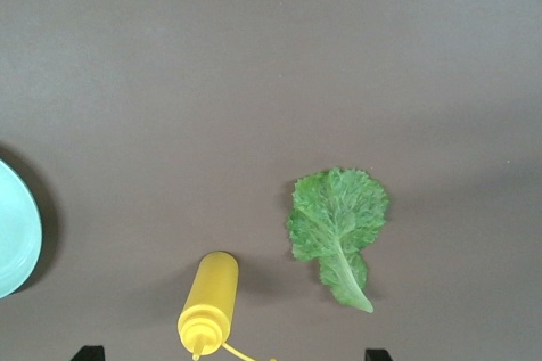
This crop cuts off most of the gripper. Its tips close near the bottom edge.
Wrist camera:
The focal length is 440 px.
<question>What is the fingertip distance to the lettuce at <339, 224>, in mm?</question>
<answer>345 mm</answer>
